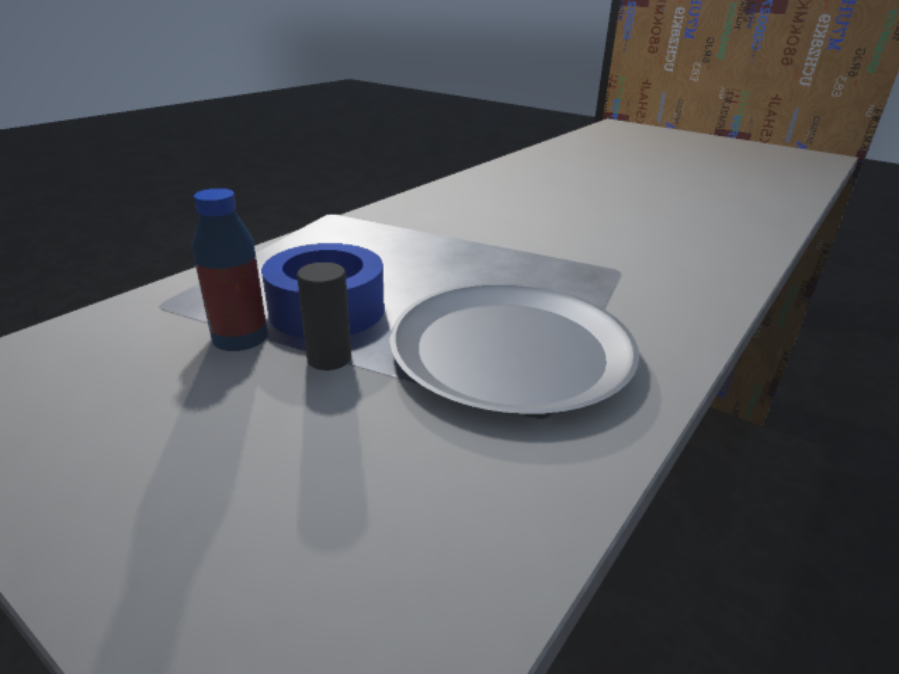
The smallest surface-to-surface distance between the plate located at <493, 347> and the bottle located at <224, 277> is 11.5 cm.
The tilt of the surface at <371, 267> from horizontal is 0 deg.
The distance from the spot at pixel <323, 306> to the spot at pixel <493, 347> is 15.6 cm.
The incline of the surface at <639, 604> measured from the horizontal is 0 deg.
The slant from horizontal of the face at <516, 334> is 0 deg.
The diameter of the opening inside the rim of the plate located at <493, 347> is 20.7 cm.
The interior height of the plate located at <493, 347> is 1.2 cm.
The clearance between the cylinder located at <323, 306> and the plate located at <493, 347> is 3.4 cm.
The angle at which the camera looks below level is 31 deg.
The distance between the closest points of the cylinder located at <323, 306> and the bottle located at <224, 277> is 5.0 cm.
